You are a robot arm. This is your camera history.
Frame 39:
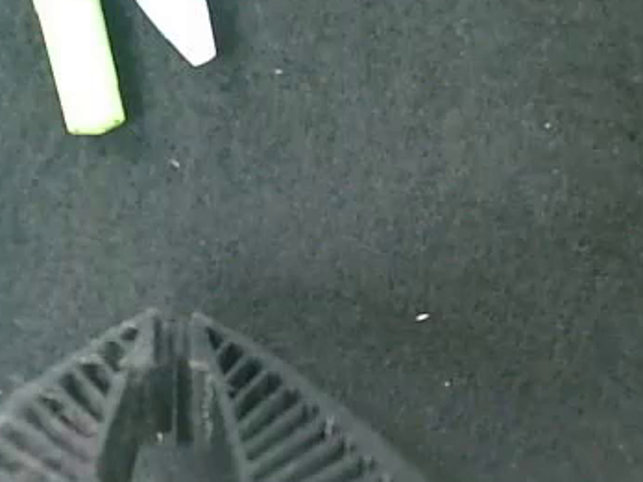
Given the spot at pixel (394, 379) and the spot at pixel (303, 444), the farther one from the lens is the spot at pixel (394, 379).
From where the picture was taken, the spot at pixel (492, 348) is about 143 mm away.
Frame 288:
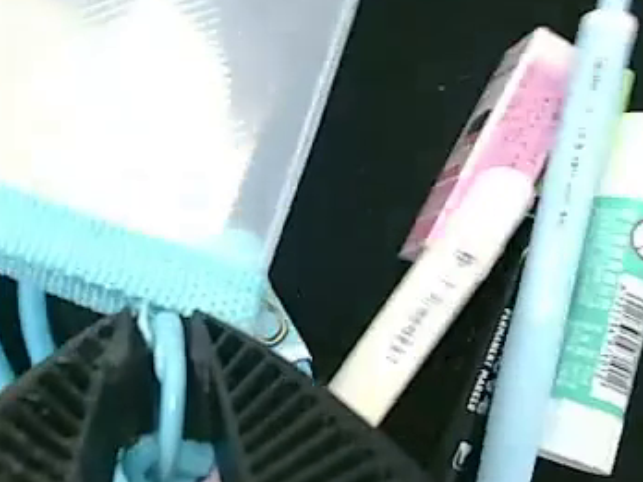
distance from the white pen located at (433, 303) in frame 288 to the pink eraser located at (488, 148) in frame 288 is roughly 39 mm
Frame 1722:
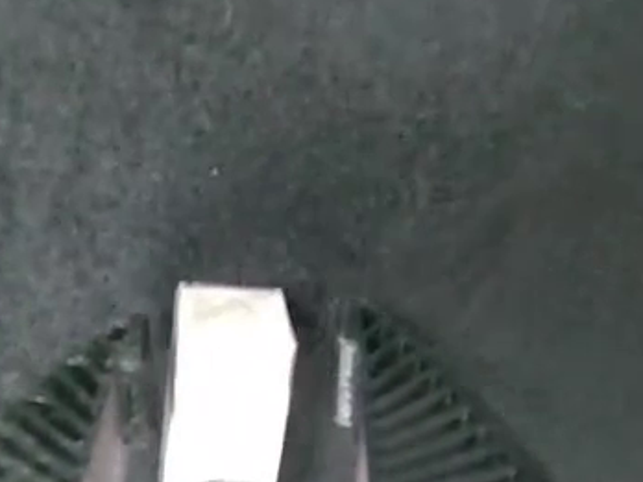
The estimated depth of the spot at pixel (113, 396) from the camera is 111 mm.
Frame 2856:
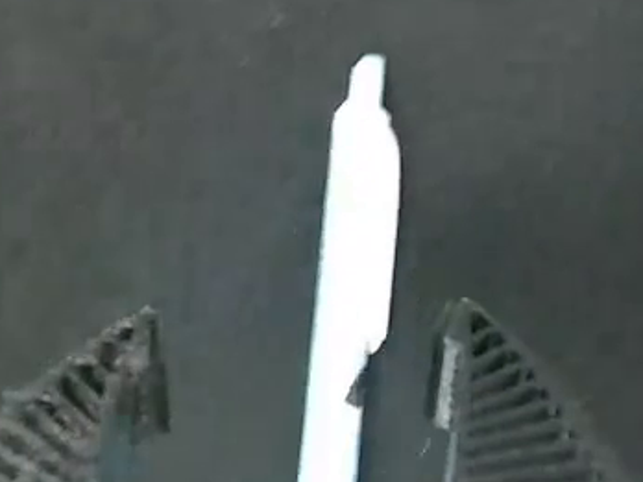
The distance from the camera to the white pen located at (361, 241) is 183 mm.
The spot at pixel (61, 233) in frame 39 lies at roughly 134 mm from the camera.
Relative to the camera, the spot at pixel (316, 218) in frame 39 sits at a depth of 140 mm.
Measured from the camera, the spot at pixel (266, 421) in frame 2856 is 185 mm away.
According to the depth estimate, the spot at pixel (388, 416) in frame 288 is 190 mm from the camera.
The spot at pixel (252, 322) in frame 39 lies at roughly 138 mm from the camera.
